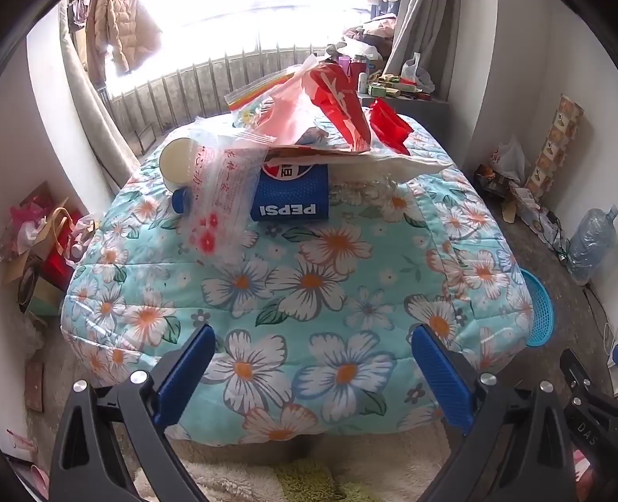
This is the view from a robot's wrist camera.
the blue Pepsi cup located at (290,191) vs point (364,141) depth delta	38 millimetres
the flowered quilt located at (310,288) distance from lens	204 millimetres
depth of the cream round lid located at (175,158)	215 millimetres
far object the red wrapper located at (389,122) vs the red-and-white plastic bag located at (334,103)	The red wrapper
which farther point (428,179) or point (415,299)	Point (428,179)
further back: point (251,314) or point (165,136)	Point (165,136)
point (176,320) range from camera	183 millimetres
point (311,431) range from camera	143 millimetres
